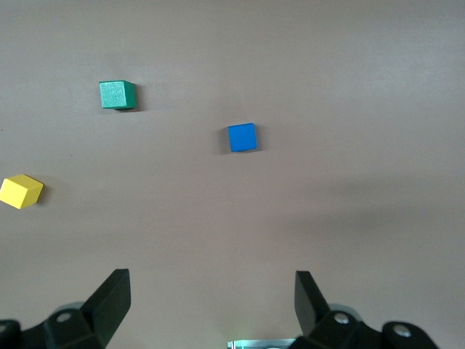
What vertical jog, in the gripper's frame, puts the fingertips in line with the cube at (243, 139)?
up: 8.4 centimeters

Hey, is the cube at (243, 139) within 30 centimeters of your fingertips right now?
no

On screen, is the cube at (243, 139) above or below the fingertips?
above

